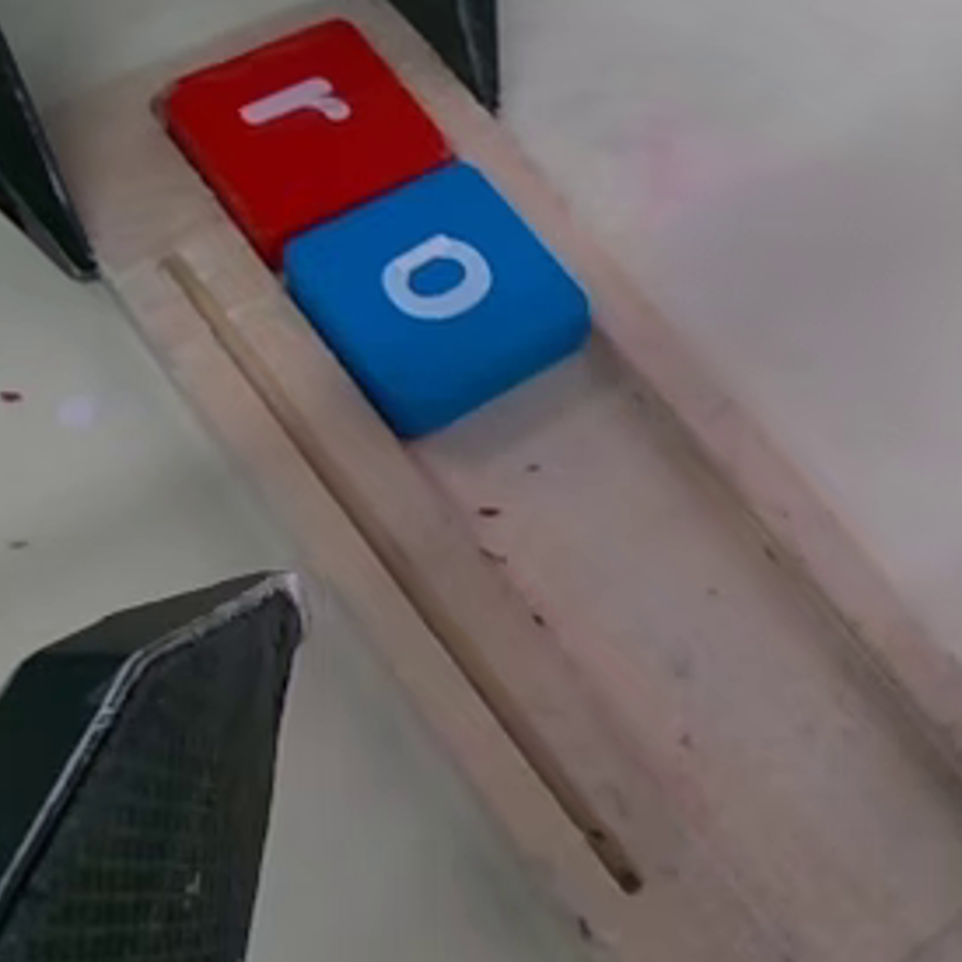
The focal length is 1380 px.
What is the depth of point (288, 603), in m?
0.103
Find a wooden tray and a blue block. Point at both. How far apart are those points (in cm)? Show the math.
Wooden tray: pixel (767, 795), depth ≈ 16.9 cm
Blue block: pixel (432, 288), depth ≈ 19.0 cm
Gap in the image plane ≈ 8.0 cm
Depth gap = 19.0 - 16.9 = 2.1 cm
Distance = √(gap in the image plane² + depth gap²) = √(8.0² + 2.1²) = 8.3 cm
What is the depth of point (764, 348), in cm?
19.5
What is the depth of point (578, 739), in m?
0.170
